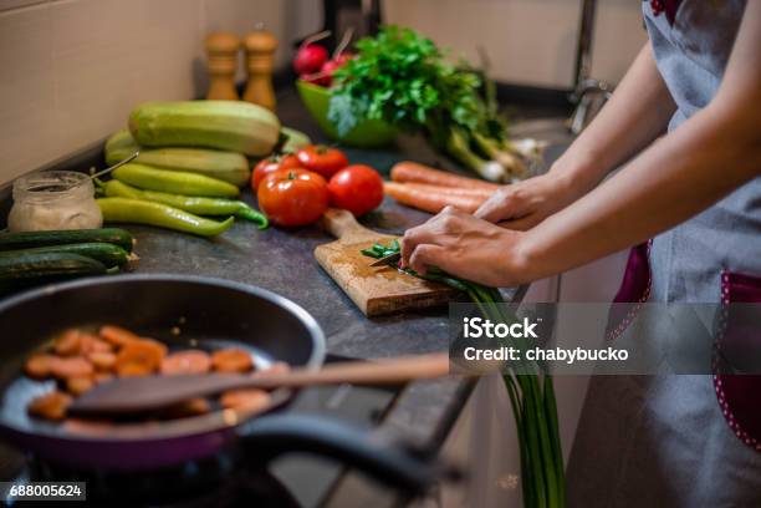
What's the camera's distance to the green pepper at (187,202)? I need it in feet.
The camera sees the green pepper at (187,202) at a depth of 4.6 ft.

What's the length of the vector from the green pepper at (187,202) to the orange carrot at (435,177)? I need it in feet.
Measured in 3D, the distance from the green pepper at (187,202) to the orange carrot at (435,177) is 0.9 ft.

how far is the green bowl at (357,135) from the glass jar at (54,202) in real life
I need it in feet.
The real-world distance between the glass jar at (54,202) and the green bowl at (357,135) is approximately 1.5 ft.

Which one's further back, the orange carrot at (435,177) or the wooden spatula at (220,382)?
Of the orange carrot at (435,177) and the wooden spatula at (220,382), the one sitting further away is the orange carrot.

Is the green bowl more distant from the camera than 2 ft?
Yep.

Checking: how far is the wooden spatula at (220,382) from the spot at (415,278)? I need it in feet.
The vector from the wooden spatula at (220,382) to the spot at (415,278) has a length of 1.0 ft.

Length of the straight line joining the spot at (483,269) and the spot at (260,240)? I need it in feet.
The real-world distance between the spot at (483,269) and the spot at (260,240) is approximately 0.9 ft.

I'd like the distance from the camera to the glass jar. I need it in feet.
The depth of the glass jar is 4.2 ft.

